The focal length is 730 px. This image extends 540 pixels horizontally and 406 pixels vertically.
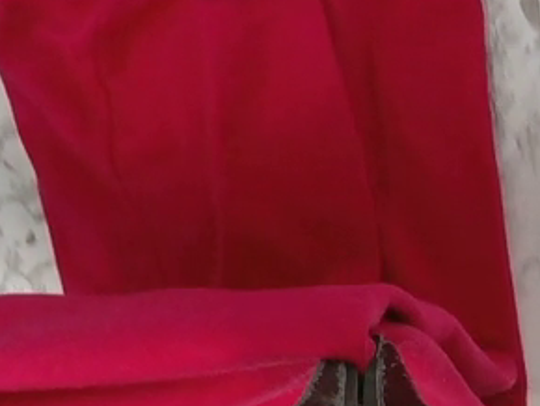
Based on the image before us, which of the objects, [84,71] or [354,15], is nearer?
[354,15]

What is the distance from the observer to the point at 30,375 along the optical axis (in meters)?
0.23

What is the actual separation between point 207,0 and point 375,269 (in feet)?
0.42

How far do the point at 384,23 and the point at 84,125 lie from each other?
0.14m

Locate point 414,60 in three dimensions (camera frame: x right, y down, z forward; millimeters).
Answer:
(55, -53, 273)

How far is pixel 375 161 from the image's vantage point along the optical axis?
28.4 cm

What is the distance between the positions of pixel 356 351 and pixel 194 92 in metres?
0.20

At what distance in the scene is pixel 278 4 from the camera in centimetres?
29.2

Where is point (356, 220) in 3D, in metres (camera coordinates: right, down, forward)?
(0.035, 0.007, 0.288)

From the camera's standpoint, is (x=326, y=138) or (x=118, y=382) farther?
(x=326, y=138)

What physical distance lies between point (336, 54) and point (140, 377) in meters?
0.14

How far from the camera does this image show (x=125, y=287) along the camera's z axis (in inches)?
13.65

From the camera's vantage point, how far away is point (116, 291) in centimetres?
34.9

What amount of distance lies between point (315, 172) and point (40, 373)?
127 mm

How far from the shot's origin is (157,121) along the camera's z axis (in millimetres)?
325

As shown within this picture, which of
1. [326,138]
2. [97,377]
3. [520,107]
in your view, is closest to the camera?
[97,377]

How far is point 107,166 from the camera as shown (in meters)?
0.34

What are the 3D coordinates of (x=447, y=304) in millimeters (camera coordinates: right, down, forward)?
(69, 39, 275)

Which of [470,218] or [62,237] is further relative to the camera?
[62,237]

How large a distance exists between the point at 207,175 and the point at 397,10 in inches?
4.13

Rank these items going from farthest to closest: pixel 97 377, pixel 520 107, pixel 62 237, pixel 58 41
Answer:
pixel 62 237 → pixel 58 41 → pixel 520 107 → pixel 97 377

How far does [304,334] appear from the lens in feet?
0.47

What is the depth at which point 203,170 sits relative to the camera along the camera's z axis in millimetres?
318
